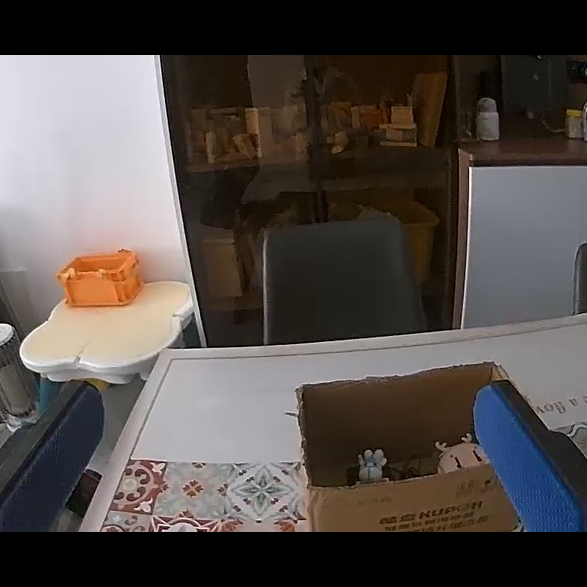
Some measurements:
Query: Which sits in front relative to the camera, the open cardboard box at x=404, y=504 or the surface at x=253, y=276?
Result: Closer: the open cardboard box at x=404, y=504
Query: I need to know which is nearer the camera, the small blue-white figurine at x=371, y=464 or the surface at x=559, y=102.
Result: Looks like the small blue-white figurine at x=371, y=464.
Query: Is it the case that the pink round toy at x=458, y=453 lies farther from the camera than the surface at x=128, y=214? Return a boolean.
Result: False
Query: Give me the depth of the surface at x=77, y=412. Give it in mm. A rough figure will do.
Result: 98mm, roughly.
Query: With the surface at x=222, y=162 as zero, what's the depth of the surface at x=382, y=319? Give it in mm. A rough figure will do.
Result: Around -178mm, I think.
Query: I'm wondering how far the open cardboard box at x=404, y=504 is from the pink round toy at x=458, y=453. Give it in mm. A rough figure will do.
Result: Around 155mm, point to point.
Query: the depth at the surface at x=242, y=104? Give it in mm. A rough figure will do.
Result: Close to 1217mm.
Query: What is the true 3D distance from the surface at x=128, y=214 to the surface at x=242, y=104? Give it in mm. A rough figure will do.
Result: Around 725mm, point to point.
